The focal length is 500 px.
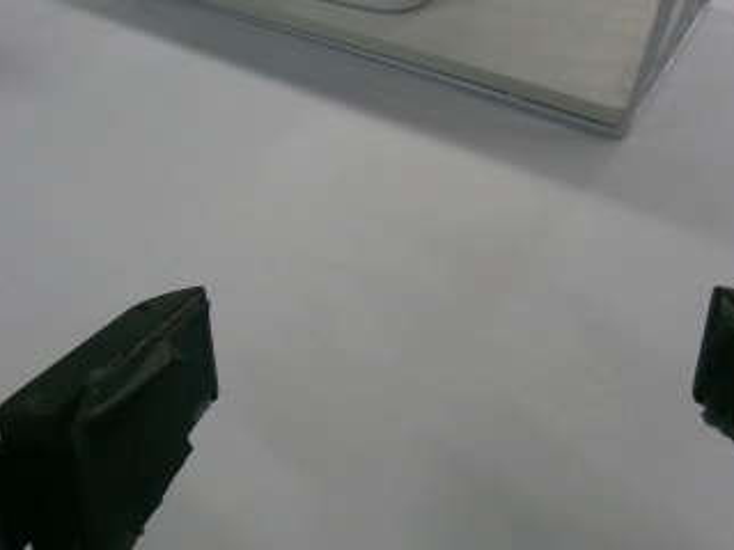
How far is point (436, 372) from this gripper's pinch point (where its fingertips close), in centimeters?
7.4

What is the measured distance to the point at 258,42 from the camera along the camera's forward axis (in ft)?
1.098

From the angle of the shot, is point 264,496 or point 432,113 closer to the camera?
point 264,496

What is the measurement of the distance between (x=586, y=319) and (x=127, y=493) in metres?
0.164

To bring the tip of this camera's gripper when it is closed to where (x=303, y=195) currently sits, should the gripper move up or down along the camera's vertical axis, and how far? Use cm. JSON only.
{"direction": "up", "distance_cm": 4.4}

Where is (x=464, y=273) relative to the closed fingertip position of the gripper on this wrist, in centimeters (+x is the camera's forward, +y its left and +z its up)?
(9.3, -2.2, 0.7)

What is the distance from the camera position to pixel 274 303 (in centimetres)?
20.7

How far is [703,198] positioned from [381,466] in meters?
0.182

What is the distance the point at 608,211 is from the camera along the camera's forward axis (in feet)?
0.701

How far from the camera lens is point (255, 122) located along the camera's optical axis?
11.13 inches

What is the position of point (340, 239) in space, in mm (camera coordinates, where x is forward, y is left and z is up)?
(224, 11, 16)

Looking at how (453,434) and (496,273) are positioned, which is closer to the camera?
(453,434)

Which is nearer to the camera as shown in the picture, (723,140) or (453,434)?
(453,434)

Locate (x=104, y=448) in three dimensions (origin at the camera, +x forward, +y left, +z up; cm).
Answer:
(6.4, 3.2, -2.1)

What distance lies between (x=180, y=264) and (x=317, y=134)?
10.0 cm

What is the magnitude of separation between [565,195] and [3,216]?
0.271 metres

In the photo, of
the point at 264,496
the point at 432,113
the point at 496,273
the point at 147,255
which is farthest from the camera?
the point at 432,113

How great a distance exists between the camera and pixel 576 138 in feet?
0.801

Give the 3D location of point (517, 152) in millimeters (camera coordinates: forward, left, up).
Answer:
(244, -76, 61)

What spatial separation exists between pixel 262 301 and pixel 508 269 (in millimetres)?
102

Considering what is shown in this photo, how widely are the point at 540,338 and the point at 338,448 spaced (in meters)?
0.083

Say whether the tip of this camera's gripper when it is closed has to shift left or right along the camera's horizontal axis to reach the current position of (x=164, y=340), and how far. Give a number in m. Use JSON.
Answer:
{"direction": "left", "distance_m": 0.049}

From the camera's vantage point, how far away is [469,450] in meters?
0.161

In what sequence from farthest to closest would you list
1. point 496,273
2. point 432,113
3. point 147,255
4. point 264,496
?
point 432,113 > point 147,255 > point 496,273 > point 264,496

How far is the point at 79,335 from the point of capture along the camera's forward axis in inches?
8.27

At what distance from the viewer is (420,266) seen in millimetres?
209

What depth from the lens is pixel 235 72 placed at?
316mm
